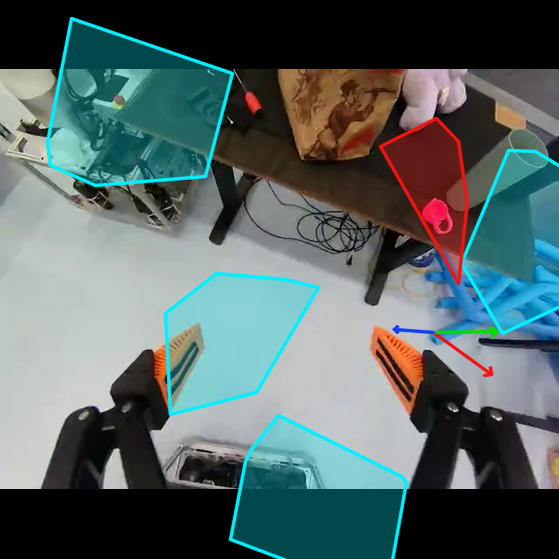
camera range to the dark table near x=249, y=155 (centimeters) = 50.8
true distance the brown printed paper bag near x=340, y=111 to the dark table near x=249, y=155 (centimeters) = 22.4
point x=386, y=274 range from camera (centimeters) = 111.9
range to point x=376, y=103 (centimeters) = 38.9
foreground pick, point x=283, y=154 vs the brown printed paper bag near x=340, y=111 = brown printed paper bag near x=340, y=111
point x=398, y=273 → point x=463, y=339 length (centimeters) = 51.4
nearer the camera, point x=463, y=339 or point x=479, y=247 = point x=479, y=247
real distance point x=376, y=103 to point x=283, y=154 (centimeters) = 22.3
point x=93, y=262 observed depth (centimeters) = 103.0
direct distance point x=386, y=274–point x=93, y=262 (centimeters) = 150.7
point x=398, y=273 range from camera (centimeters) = 121.4
